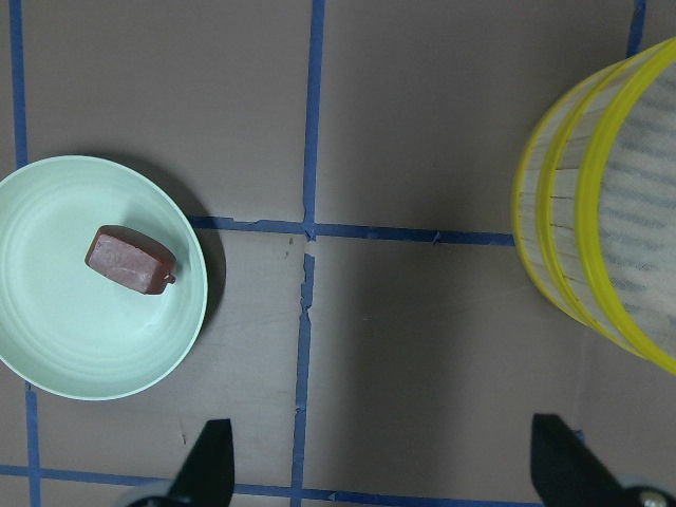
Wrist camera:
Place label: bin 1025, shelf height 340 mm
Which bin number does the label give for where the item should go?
The label says the item should go in bin 1025.
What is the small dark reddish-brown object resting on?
It is resting on the pale green plate.
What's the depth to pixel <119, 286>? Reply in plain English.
Its depth is about 42 cm.
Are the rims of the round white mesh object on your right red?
No, they are yellow.
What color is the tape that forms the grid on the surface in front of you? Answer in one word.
Blue
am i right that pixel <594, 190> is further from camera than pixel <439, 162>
Nope.
